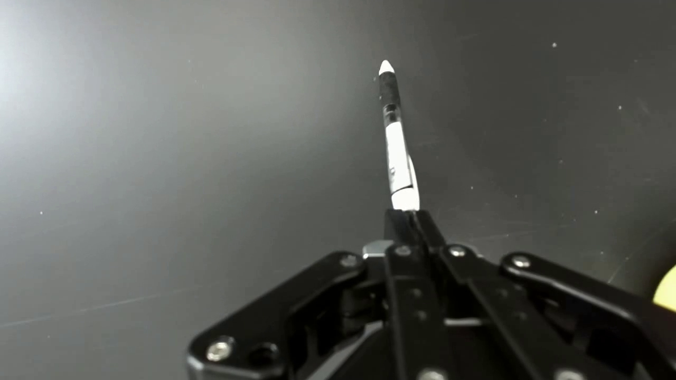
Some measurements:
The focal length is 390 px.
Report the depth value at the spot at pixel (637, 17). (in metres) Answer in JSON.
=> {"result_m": 0.264}
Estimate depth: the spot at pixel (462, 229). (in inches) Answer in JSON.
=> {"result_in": 10.2}
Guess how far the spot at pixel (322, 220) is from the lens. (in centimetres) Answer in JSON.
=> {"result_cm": 25.9}
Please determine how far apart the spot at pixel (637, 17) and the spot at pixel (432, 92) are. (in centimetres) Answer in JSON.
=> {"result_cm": 14.9}
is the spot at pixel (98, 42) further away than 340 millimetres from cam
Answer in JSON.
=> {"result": false}
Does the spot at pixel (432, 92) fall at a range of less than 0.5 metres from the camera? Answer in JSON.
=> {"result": true}
